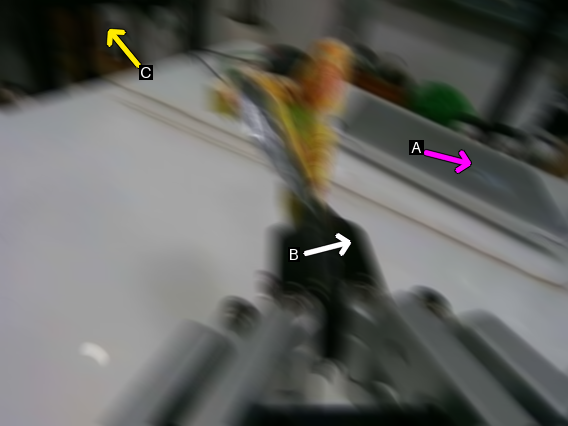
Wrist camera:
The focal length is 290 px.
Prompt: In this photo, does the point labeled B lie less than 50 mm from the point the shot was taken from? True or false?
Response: False

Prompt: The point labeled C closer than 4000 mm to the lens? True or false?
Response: True

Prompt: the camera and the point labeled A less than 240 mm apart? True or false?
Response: False

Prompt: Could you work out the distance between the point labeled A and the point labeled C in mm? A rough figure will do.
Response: ~2710 mm

